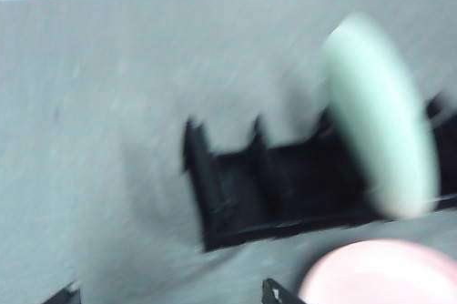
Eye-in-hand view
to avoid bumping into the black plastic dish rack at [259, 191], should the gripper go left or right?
left
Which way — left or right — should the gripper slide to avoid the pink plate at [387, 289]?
left
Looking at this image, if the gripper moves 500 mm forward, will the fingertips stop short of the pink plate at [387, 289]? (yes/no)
no
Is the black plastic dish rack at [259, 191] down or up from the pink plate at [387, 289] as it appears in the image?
up
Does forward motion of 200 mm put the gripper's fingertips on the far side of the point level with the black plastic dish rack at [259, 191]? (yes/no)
no
